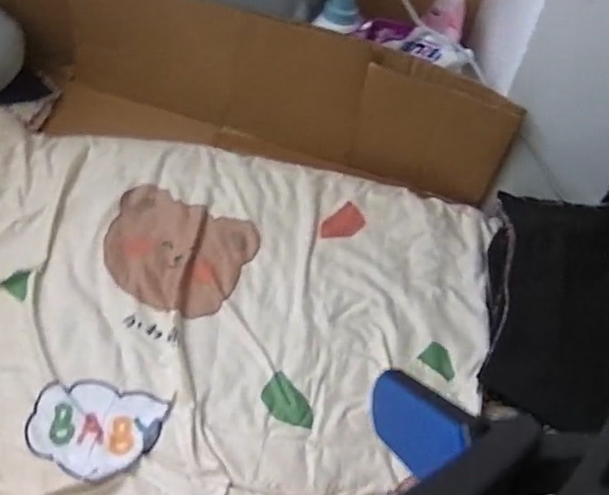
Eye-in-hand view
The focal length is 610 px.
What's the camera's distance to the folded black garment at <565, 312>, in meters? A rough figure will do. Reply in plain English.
The image puts the folded black garment at <565, 312> at a depth of 0.72 meters.
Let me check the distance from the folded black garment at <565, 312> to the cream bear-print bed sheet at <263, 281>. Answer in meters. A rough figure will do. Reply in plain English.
A straight line from the folded black garment at <565, 312> to the cream bear-print bed sheet at <263, 281> would be 0.40 meters long.
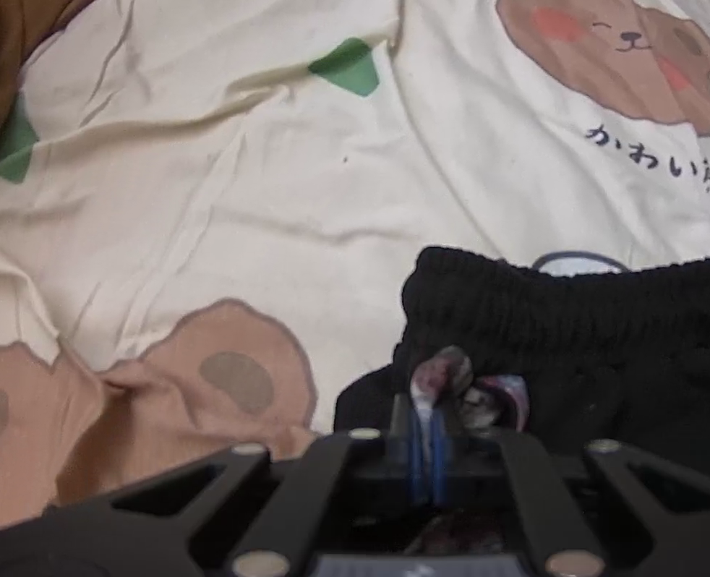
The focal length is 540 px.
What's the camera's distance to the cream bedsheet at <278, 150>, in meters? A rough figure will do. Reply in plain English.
The image puts the cream bedsheet at <278, 150> at a depth of 0.26 meters.
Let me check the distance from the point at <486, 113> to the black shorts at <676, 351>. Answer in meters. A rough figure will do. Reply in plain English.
A straight line from the point at <486, 113> to the black shorts at <676, 351> would be 0.17 meters long.
